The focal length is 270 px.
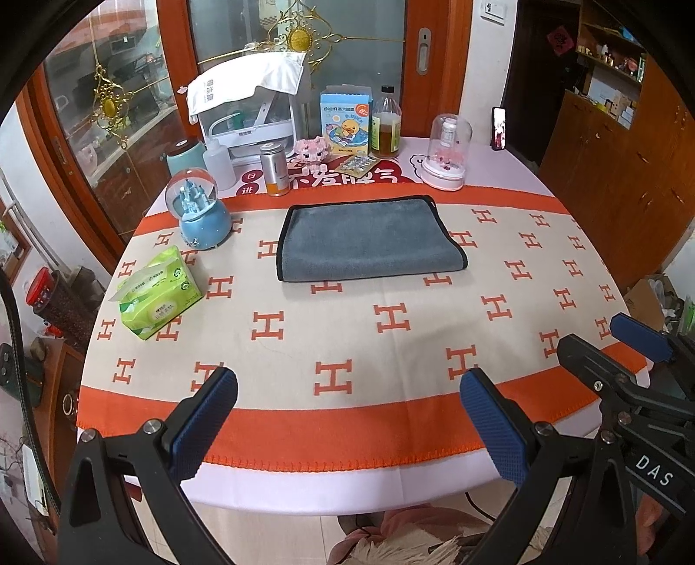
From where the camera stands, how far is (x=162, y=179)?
4.496 feet

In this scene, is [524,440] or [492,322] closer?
[524,440]

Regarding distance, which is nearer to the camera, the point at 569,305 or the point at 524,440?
the point at 524,440

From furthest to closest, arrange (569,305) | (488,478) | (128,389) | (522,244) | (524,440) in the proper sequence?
1. (522,244)
2. (569,305)
3. (128,389)
4. (488,478)
5. (524,440)

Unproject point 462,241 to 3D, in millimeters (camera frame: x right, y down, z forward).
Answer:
(217, -99, 457)

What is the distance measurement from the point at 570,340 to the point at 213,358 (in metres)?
0.388

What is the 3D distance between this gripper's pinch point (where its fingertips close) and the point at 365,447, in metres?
0.202

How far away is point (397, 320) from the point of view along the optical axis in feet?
1.204

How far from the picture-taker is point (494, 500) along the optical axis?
705 millimetres

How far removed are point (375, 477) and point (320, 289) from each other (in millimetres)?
270

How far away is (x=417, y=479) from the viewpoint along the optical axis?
0.248 m

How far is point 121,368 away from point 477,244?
0.671 metres

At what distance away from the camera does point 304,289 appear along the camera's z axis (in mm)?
399

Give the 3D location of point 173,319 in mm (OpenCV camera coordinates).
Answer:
(-281, 41, 371)

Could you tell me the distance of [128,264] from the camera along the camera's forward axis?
44.7cm

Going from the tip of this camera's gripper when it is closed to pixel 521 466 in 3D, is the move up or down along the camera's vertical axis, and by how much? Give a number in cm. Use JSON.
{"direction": "down", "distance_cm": 1.8}

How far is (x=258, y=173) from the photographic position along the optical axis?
61.0 cm

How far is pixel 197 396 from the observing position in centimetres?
8.3

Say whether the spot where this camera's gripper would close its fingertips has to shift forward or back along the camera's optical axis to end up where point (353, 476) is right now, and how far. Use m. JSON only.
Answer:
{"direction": "forward", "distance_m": 0.123}

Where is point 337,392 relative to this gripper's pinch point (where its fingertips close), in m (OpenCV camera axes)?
(-0.010, 0.085, 0.181)

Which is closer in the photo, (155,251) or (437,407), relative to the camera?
(437,407)

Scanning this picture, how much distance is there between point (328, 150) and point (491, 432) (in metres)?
0.647

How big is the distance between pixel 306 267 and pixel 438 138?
39.9 centimetres

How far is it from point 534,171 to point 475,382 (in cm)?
306.5

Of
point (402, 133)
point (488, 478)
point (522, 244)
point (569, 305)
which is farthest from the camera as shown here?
point (402, 133)

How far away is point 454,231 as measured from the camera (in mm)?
471

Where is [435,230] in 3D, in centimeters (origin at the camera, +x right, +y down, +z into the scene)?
(16.1, -11.6, 45.2)
